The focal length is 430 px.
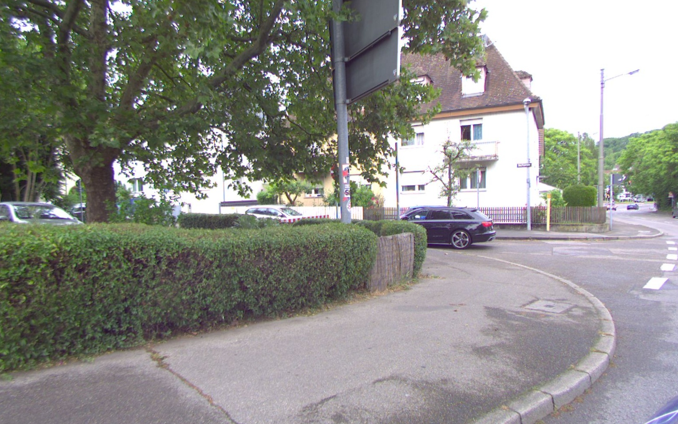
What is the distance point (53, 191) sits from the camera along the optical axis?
20572 millimetres

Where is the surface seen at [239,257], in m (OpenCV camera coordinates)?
(-1.07, 0.46, 4.55)

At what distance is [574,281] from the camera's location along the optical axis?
8.49 metres

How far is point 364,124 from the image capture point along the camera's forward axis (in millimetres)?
9359

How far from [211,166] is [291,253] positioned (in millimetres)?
7551

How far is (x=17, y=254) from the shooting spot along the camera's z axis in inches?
123

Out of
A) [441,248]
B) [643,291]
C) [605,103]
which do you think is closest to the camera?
[643,291]

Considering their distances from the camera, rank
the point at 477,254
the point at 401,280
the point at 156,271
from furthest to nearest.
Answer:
the point at 477,254 > the point at 401,280 > the point at 156,271

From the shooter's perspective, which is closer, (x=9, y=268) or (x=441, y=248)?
(x=9, y=268)

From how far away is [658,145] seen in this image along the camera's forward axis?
61509 mm

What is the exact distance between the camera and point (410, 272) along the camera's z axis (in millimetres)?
7729

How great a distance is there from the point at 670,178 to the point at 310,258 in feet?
259

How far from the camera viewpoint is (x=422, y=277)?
841 cm

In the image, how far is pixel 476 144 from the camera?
84.1 feet

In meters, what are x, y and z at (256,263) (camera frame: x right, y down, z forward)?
(-0.91, 0.54, 4.68)

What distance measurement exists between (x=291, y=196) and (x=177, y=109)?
23951 millimetres

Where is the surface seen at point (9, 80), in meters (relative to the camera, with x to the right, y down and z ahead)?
(-4.39, -1.68, 5.46)

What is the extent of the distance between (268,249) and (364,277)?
7.46 feet

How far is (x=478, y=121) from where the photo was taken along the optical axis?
2667cm

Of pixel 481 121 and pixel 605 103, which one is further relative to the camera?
pixel 605 103

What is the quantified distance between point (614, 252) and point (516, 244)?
3.05 meters

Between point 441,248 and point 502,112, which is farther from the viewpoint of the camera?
point 502,112

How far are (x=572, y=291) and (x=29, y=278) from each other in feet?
25.5
